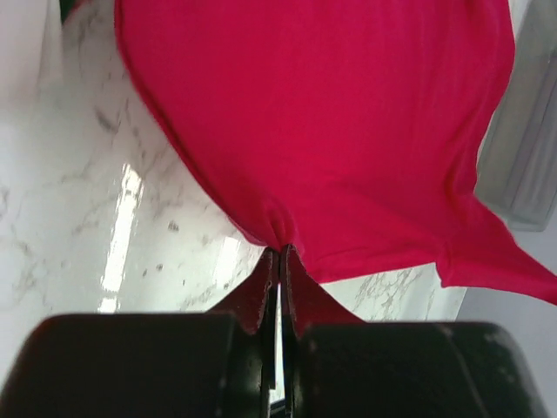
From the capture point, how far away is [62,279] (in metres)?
0.221

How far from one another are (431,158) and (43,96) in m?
0.442

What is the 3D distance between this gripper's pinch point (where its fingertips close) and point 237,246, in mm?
165

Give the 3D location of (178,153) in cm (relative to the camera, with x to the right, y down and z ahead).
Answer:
(-7.6, -4.1, 24.7)

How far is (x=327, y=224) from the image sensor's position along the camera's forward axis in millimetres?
337

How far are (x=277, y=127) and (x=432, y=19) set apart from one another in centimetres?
26.2

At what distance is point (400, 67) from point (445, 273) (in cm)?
25.2

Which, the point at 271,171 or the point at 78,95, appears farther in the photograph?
the point at 271,171

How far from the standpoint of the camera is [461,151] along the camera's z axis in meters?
0.506

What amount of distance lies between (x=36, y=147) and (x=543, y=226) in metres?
0.907

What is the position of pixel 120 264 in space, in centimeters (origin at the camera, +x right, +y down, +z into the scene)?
(-11.7, 3.9, 24.3)

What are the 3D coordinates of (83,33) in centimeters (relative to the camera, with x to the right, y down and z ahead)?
(-11.4, -10.0, 19.1)

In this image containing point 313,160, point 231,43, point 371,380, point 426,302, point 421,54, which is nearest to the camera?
point 371,380

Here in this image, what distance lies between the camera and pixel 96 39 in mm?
196

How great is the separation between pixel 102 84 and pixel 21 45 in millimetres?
58

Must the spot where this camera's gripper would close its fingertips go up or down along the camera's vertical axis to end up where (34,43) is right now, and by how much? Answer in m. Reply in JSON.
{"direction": "up", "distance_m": 0.093}

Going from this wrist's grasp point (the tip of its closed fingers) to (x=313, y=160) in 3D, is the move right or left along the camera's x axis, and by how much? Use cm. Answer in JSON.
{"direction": "right", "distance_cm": 3.0}

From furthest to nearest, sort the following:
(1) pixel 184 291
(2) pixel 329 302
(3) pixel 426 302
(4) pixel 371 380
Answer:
(3) pixel 426 302, (1) pixel 184 291, (2) pixel 329 302, (4) pixel 371 380

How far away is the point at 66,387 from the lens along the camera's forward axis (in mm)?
30

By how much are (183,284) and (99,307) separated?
6.4cm

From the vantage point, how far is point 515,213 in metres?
0.759

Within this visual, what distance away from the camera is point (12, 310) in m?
0.208

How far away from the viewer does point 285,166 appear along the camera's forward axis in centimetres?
29.9

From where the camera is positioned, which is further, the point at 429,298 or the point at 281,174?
the point at 429,298

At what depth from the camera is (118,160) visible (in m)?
0.223

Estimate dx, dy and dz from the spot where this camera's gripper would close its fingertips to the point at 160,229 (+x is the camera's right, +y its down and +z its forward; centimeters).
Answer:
(-9.1, -0.4, 10.7)

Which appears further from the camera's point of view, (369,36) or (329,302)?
(369,36)
